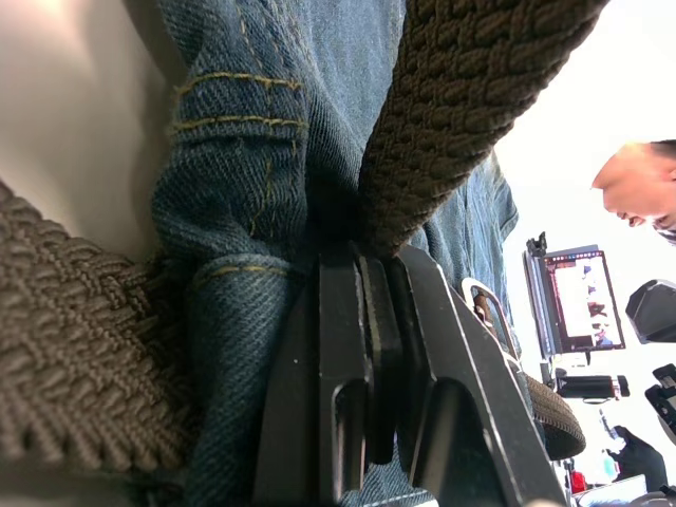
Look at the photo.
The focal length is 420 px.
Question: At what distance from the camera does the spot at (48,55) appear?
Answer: 65 millimeters

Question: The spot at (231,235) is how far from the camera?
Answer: 71 millimeters

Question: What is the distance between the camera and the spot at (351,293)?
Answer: 68 millimeters

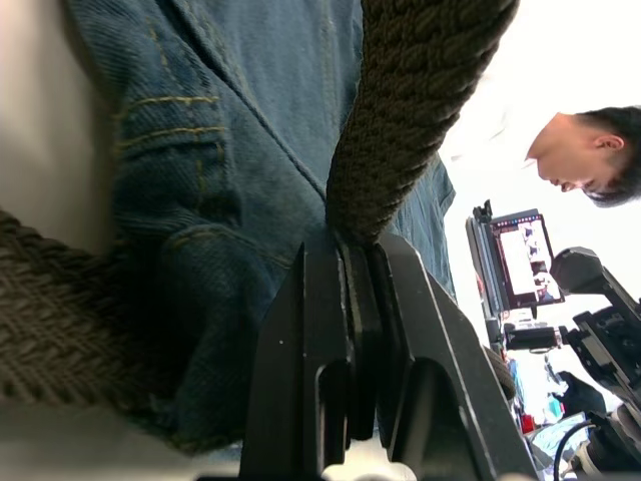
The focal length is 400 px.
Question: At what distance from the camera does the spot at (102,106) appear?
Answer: 91 millimeters

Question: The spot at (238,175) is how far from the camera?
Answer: 104 millimeters

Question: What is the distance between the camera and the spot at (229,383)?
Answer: 74 millimeters

